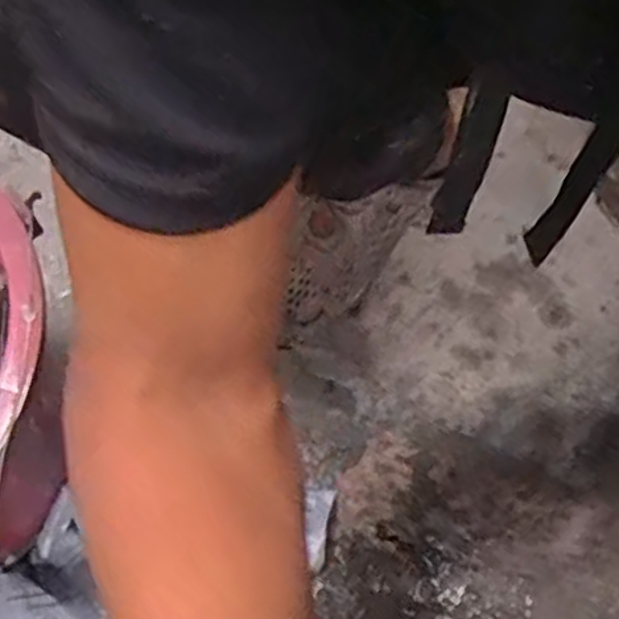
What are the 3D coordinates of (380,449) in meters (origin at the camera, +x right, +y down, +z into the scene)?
(0.052, 0.103, 0.609)

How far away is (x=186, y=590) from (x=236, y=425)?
0.056 meters

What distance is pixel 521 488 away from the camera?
0.592 meters

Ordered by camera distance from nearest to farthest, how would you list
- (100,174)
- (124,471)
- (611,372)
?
(100,174)
(124,471)
(611,372)

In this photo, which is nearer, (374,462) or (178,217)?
(178,217)

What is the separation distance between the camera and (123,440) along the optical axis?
258mm

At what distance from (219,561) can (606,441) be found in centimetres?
42.3

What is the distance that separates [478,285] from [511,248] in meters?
0.043

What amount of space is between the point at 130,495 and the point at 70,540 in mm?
345

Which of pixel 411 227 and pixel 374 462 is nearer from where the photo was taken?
pixel 374 462

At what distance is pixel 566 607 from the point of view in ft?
1.809

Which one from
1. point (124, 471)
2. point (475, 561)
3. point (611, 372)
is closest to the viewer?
point (124, 471)

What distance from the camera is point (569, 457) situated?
60.2cm

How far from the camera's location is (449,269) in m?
0.673

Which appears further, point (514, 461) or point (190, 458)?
point (514, 461)

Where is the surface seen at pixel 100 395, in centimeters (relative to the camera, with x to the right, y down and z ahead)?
(-6.7, 2.7, 26.2)

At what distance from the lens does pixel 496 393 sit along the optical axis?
624 mm

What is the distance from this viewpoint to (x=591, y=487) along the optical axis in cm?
59.1

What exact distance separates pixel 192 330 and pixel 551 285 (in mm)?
462

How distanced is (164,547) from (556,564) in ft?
1.292

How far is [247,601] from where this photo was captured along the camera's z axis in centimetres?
25.8

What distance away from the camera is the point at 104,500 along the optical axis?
25.2 cm

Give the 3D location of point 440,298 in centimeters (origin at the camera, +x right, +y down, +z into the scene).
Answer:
(10.3, -0.8, 66.6)
